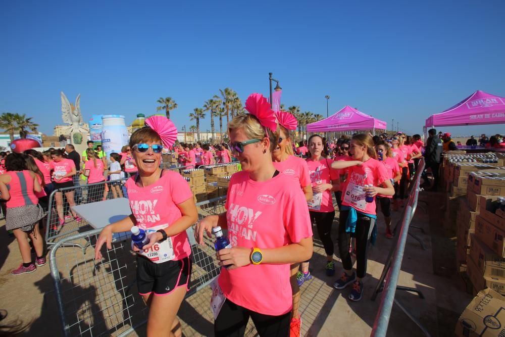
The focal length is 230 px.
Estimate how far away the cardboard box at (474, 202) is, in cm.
373.4
